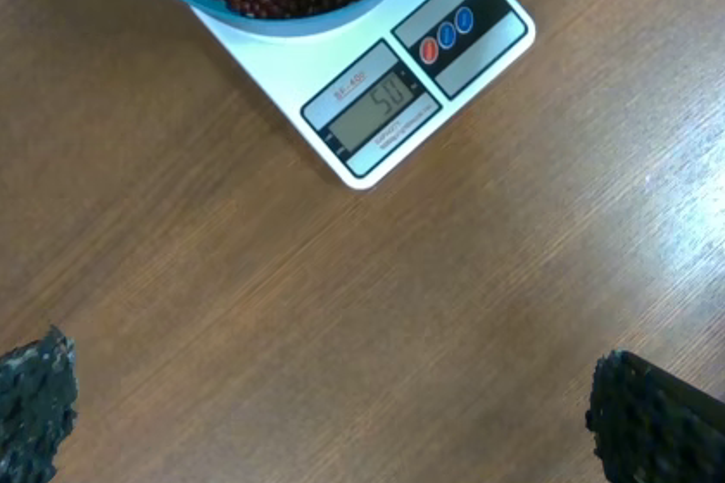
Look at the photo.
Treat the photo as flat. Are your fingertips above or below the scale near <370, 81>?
below

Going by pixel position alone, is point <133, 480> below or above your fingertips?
below

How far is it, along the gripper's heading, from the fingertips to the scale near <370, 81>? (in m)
approx. 0.256 meters

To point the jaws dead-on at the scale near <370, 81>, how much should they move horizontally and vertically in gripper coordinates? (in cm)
right: 1.6 centimeters; down: 2.4 centimeters

